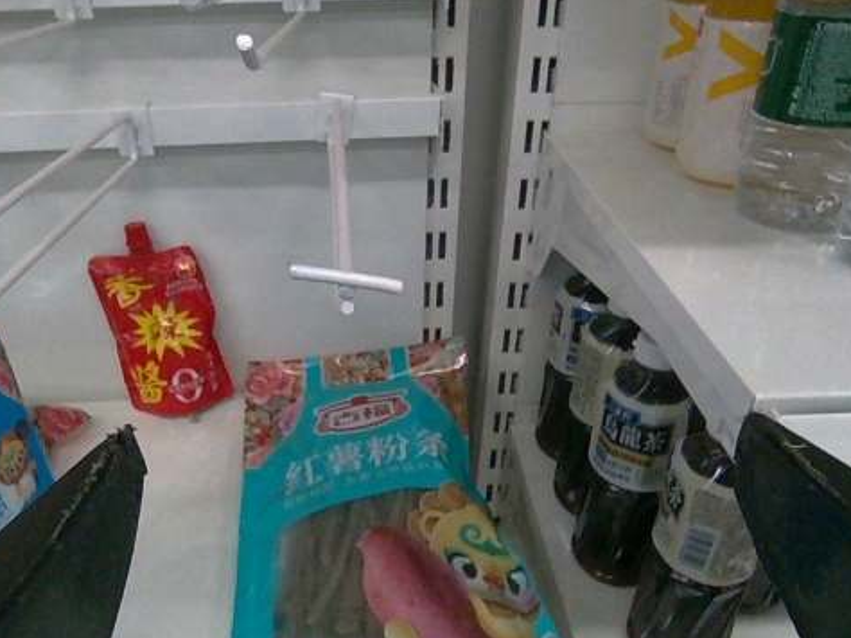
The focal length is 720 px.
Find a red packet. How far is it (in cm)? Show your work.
Position in the image: (157, 301)
Edge pixels: (114, 333), (212, 302)
Size in the image = √((212 - 114)² + (333 - 302)²) = 103 px
Real size ≈ 8.7 cm
Distance from the camera = focal length × real size / size in the image = 720 × 8.7 / 103 = 60.8 cm
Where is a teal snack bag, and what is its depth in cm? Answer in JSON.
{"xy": [383, 595], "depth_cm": 42.5}
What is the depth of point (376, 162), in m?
0.580
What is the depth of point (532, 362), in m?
0.693
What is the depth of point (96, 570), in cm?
8.3
